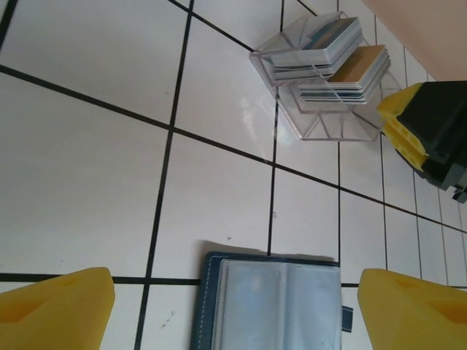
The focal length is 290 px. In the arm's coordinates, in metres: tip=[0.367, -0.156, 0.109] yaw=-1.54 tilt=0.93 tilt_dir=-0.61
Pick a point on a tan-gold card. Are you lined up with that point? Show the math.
Tan-gold card: at (361, 64)
Going straight down, the gripper lands at: (129, 265)
Offset right in the picture ≈ 0.163 m
Offset up in the picture ≈ 0.166 m
Picture right, in the arm's axes = (cos(yaw), sin(yaw)) = (cos(-1.54), sin(-1.54)) = (0.031, -1.000)
Picture up, in the arm's axes = (-sin(yaw), cos(yaw)) = (1.000, 0.031)
Move = offset right * picture right + offset up * picture up = 0.163 * (0.031, -1.000) + 0.166 * (1.000, 0.031) = (0.171, -0.158) m
New position = tip + move = (0.367, -0.156) + (0.171, -0.158) = (0.538, -0.314) m
Length of the move = sqrt(0.171^2 + (-0.158)^2) = 0.233 m
Lined up (within 0.02 m)? 0.233 >= 0.02, so no
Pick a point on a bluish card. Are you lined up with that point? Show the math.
Bluish card: at (328, 39)
Going straight down, the gripper lands at: (129, 265)
Offset right in the picture ≈ 0.133 m
Offset up in the picture ≈ 0.183 m
Picture right, in the arm's axes = (cos(yaw), sin(yaw)) = (cos(-1.54), sin(-1.54)) = (0.031, -1.000)
Picture up, in the arm's axes = (-sin(yaw), cos(yaw)) = (1.000, 0.031)
Move = offset right * picture right + offset up * picture up = 0.133 * (0.031, -1.000) + 0.183 * (1.000, 0.031) = (0.187, -0.127) m
New position = tip + move = (0.367, -0.156) + (0.187, -0.127) = (0.554, -0.283) m
Length of the move = sqrt(0.187^2 + (-0.127)^2) = 0.226 m
Lined up (within 0.02 m)? 0.226 >= 0.02, so no
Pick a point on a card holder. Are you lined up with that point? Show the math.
Card holder: at (320, 116)
Going straight down, the gripper lands at: (129, 265)
Offset right in the picture ≈ 0.191 m
Offset up in the picture ≈ 0.148 m
Picture right, in the arm's axes = (cos(yaw), sin(yaw)) = (cos(-1.54), sin(-1.54)) = (0.031, -1.000)
Picture up, in the arm's axes = (-sin(yaw), cos(yaw)) = (1.000, 0.031)
Move = offset right * picture right + offset up * picture up = 0.191 * (0.031, -1.000) + 0.148 * (1.000, 0.031) = (0.154, -0.186) m
New position = tip + move = (0.367, -0.156) + (0.154, -0.186) = (0.521, -0.342) m
Length of the move = sqrt(0.154^2 + (-0.186)^2) = 0.241 m
Lined up (within 0.02 m)? 0.241 >= 0.02, so no
